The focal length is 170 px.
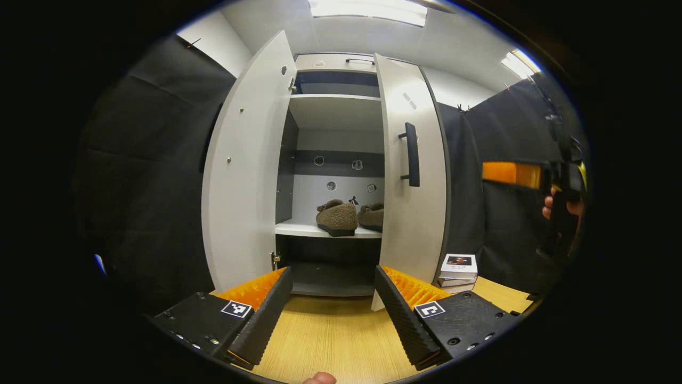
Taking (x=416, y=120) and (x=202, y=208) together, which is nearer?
(x=202, y=208)

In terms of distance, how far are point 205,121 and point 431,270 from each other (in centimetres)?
122.4

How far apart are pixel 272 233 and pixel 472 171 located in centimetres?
127.7

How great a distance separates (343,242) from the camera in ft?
2.314

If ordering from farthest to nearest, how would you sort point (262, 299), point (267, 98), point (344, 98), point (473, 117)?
point (473, 117), point (344, 98), point (267, 98), point (262, 299)

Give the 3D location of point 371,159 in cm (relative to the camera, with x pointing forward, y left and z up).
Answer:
(71.1, -13.7, 17.1)

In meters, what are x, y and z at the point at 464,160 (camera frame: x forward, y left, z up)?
(0.952, -0.883, 0.272)

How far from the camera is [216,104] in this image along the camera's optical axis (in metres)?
0.658

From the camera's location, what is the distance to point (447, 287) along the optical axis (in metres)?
0.390

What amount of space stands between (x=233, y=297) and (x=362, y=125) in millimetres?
703

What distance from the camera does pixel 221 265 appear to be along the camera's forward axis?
177mm

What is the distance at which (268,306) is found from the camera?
0.080 m

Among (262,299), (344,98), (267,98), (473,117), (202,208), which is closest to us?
(262,299)

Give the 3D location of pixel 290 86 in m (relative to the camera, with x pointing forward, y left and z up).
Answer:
(0.419, 0.156, 0.383)

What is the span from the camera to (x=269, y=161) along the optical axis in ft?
1.231

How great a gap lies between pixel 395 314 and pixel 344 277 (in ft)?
1.783

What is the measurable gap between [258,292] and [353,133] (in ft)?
2.402

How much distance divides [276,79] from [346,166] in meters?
0.478

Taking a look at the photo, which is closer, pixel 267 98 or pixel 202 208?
pixel 202 208

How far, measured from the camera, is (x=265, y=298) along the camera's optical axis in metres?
0.086

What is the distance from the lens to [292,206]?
0.698 m

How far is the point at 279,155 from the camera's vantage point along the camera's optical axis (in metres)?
0.481

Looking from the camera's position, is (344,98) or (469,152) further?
(469,152)
